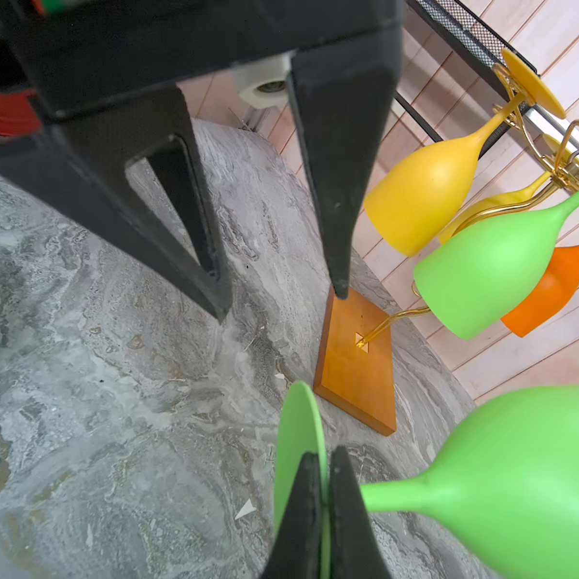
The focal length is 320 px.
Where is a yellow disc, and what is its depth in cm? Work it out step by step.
Location: (525, 77)
Opposite edges: (502, 53), (564, 118)
Span in the image = √((564 − 502)² + (118 − 53)²) = 90 px
Real span ≈ 6.9 cm
Depth = focal length × real span ÷ span in the image = 320 × 6.9 ÷ 90 = 24.5 cm
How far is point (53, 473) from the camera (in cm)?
21.9
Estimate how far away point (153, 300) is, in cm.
34.1
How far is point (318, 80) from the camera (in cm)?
6.9
